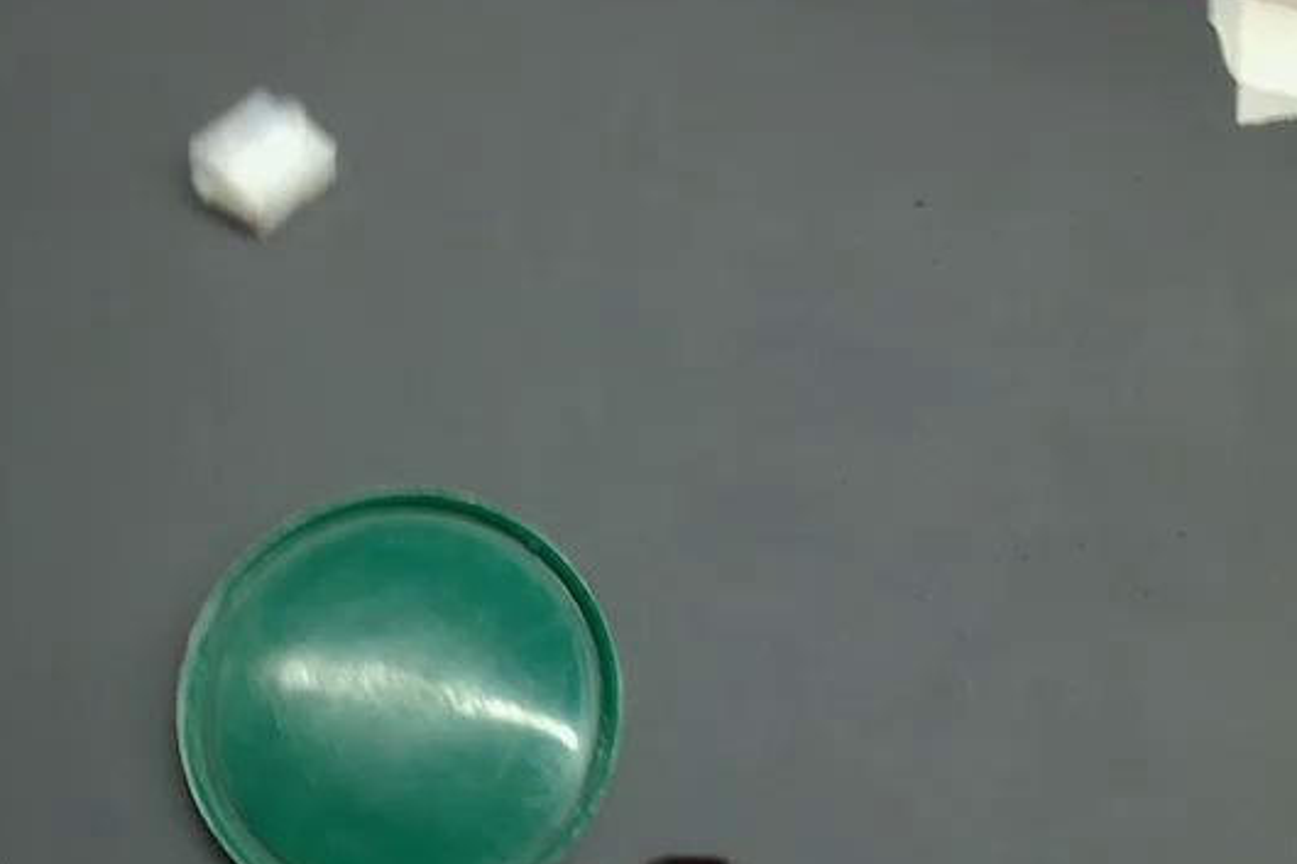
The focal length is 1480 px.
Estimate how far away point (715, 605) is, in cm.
32.4
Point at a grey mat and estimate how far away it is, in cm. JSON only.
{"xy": [928, 456], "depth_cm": 34.6}
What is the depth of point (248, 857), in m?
0.285
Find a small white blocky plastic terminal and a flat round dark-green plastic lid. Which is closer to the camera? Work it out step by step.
Small white blocky plastic terminal: pixel (263, 160), depth ≈ 34.7 cm
Flat round dark-green plastic lid: pixel (400, 706), depth ≈ 30.1 cm
Depths: 30.1 < 34.7
Answer: flat round dark-green plastic lid
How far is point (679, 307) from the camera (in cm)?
35.5
